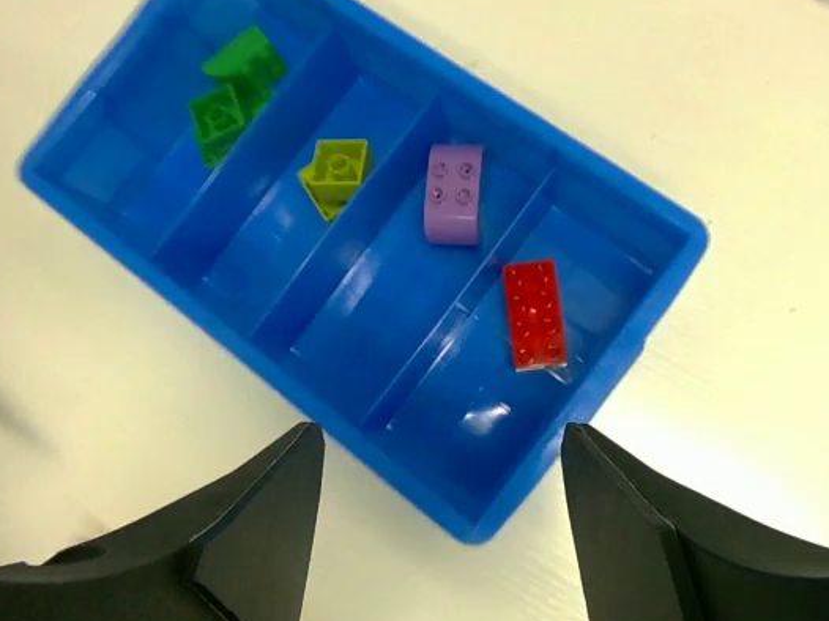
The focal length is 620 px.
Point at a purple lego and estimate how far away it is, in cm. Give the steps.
Pixel: (457, 164)
Edges: (450, 243), (455, 145)
Apparent span = sqrt((455 - 450)^2 + (243 - 145)^2) = 98 px
True span ≈ 5.8 cm
Distance = focal length * true span / apparent span = 620 * 5.8 / 98 = 36.7 cm
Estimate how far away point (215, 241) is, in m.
0.406
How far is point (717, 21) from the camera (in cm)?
40.5
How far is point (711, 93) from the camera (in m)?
0.399
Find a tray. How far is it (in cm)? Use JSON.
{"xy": [375, 327], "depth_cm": 40.2}
